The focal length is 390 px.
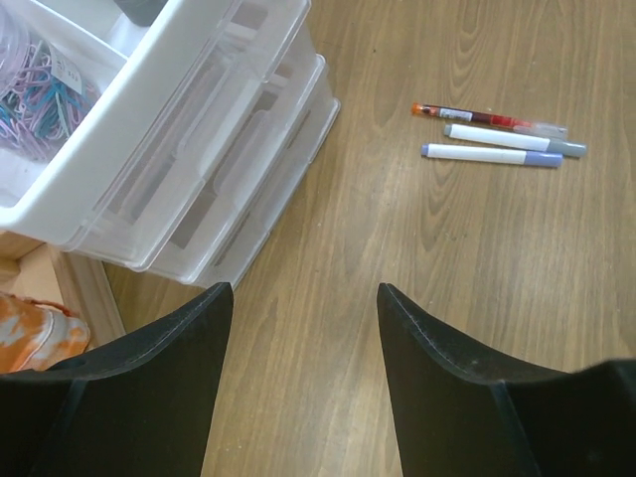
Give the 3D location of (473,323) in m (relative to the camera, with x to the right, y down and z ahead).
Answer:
(0.131, 0.069, 0.333)

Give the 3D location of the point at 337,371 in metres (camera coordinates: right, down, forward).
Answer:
(0.015, 0.114, 0.347)

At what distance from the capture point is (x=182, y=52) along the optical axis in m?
0.21

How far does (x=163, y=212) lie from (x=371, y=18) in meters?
0.34

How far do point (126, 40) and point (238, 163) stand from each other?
10.9cm

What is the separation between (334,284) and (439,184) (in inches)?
5.45

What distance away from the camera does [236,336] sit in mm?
377

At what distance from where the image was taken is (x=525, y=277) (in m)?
0.33

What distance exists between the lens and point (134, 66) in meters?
0.19

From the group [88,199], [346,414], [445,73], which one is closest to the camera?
[88,199]

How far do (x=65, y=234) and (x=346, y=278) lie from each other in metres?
0.23

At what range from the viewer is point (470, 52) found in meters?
0.40

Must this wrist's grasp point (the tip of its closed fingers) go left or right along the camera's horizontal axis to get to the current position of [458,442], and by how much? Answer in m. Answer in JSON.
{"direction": "right", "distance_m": 0.029}

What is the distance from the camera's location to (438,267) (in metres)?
0.35

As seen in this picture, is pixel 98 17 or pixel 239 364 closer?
pixel 98 17

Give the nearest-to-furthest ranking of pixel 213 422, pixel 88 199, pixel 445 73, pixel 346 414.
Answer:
1. pixel 88 199
2. pixel 346 414
3. pixel 213 422
4. pixel 445 73

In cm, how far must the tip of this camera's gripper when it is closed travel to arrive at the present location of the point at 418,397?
7.0

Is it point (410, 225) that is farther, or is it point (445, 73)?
point (445, 73)

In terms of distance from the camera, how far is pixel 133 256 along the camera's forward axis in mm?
254

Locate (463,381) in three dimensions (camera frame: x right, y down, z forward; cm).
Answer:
(2.2, 2.2, 6.0)

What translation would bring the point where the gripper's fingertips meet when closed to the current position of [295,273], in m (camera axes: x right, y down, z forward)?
(-0.018, 0.011, 0.230)

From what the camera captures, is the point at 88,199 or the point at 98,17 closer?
the point at 88,199

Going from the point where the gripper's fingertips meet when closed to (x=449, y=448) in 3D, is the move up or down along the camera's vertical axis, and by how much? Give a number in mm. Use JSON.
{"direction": "down", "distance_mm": 18}

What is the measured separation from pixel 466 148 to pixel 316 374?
25.1cm

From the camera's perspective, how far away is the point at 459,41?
15.93 inches

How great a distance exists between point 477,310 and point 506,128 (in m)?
0.18

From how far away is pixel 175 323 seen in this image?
0.10m
